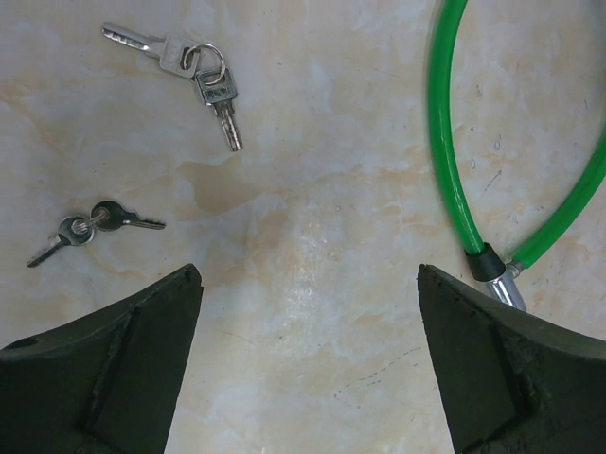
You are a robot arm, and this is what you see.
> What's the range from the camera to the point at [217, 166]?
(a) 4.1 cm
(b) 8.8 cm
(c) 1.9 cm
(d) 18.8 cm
(d)
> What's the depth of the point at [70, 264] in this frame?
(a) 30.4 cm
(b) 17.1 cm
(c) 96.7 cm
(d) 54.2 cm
(b)
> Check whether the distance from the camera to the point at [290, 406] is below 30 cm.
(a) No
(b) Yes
(b)
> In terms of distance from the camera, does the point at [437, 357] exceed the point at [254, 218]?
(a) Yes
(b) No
(b)
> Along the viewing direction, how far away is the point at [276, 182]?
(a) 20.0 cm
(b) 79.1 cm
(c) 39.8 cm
(a)
